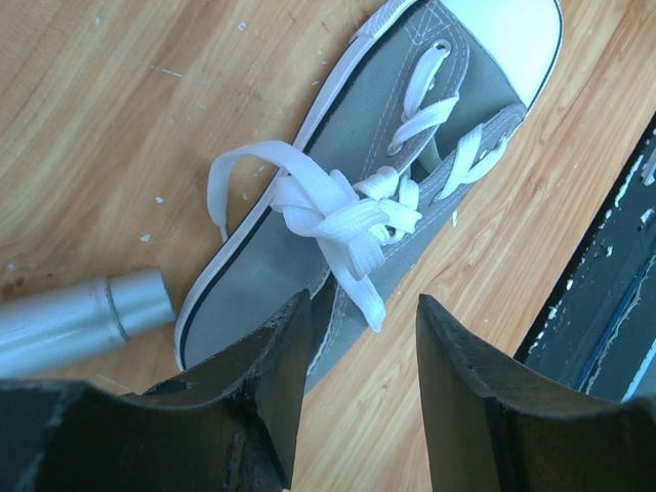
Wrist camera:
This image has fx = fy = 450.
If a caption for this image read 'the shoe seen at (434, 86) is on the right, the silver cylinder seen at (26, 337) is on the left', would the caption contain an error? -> no
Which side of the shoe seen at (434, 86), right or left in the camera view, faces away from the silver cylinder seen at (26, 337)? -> right
